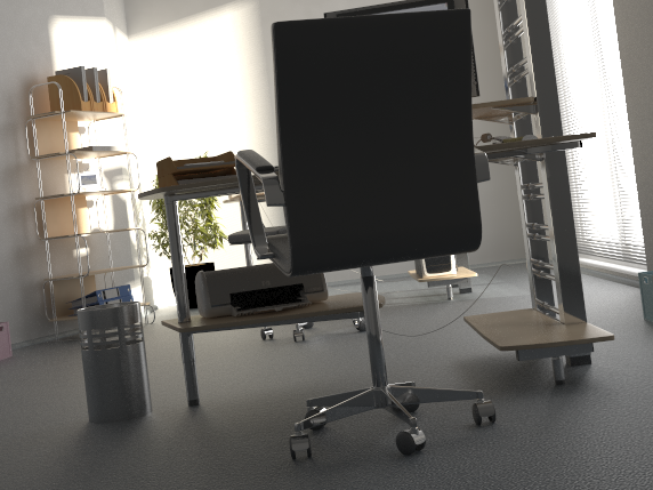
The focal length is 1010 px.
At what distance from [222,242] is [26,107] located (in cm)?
180

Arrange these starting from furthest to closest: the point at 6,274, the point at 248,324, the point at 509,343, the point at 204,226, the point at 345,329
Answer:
the point at 204,226
the point at 6,274
the point at 345,329
the point at 248,324
the point at 509,343

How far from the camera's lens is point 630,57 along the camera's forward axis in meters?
4.95

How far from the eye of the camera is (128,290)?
651 cm

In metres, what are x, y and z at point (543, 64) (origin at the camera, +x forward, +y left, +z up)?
(3.27, -0.71, 0.59)

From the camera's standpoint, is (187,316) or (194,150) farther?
(194,150)

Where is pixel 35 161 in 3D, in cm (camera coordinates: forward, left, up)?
(641, 183, 53)

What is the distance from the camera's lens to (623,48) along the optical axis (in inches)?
198

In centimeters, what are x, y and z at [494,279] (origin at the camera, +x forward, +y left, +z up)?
(680, -113, -23)

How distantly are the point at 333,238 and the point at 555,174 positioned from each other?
45.4 inches

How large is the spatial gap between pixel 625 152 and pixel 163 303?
3808mm

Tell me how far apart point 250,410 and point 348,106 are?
1.25m

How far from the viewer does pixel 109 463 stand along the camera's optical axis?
2768mm

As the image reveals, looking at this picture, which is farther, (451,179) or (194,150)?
(194,150)

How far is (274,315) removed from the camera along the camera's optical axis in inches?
130

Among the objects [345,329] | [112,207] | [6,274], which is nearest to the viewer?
[345,329]

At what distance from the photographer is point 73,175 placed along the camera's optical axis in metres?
6.71

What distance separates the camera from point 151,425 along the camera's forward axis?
3218mm

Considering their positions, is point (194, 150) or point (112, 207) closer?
point (112, 207)

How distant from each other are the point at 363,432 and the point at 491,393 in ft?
1.63

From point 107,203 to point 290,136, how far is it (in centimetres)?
483

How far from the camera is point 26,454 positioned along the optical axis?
302 cm

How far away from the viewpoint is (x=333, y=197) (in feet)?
7.93
